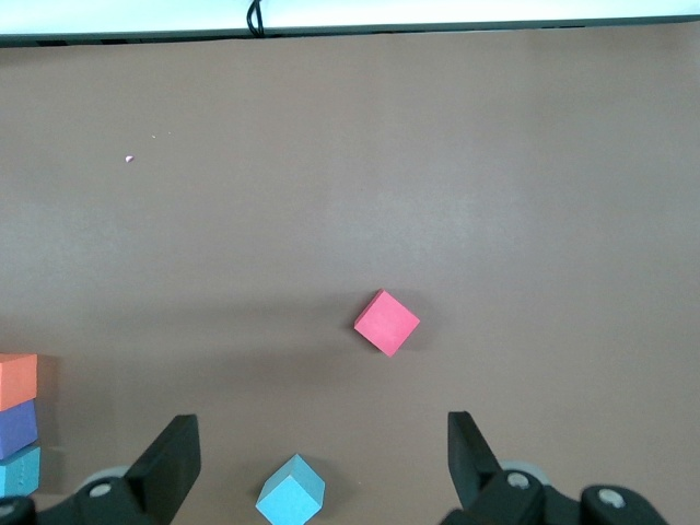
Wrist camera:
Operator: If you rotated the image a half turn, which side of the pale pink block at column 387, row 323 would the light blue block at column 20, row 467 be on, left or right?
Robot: right
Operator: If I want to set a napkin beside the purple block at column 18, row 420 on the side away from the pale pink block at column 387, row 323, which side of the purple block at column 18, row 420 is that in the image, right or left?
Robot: left
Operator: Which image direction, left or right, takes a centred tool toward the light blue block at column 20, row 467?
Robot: left
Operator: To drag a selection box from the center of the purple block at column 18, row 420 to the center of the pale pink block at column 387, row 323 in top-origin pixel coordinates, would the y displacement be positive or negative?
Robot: negative
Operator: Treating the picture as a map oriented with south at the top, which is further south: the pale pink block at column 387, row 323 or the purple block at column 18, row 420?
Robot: the pale pink block
